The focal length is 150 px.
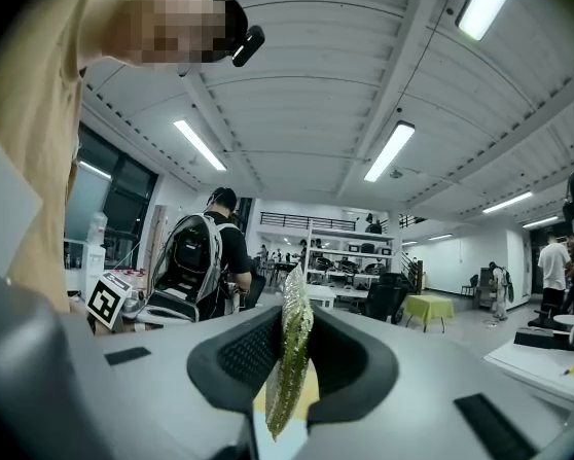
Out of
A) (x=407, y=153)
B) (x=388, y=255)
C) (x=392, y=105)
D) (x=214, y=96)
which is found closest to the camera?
(x=392, y=105)

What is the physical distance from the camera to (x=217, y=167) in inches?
102.98

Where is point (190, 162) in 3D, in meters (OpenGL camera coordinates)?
(-1.782, 1.238, -2.475)

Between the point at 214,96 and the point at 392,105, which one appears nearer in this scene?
the point at 392,105

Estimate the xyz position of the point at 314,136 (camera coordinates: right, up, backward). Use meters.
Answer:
(0.403, 1.434, -2.116)

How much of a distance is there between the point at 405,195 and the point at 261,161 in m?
3.50

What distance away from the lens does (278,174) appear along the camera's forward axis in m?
3.46

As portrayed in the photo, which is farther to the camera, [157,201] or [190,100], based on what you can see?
[157,201]

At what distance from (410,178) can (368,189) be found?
3.341 ft

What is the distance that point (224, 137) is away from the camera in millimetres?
2130

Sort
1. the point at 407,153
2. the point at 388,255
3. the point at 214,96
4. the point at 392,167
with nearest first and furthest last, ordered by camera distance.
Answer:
1. the point at 214,96
2. the point at 407,153
3. the point at 392,167
4. the point at 388,255

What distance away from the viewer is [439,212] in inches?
126.01

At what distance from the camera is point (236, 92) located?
148.8cm

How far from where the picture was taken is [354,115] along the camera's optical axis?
158.7 centimetres

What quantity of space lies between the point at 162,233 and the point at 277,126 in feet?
10.15

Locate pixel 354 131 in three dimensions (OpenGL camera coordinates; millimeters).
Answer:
(937, 1402, -1837)

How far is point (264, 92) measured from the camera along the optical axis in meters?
1.48

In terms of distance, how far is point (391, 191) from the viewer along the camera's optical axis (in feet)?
10.45

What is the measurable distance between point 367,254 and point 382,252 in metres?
0.47

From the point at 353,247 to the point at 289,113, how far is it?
9.323 feet

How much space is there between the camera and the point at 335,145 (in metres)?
2.21

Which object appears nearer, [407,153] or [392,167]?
[407,153]

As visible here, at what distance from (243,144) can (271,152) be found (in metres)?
0.53
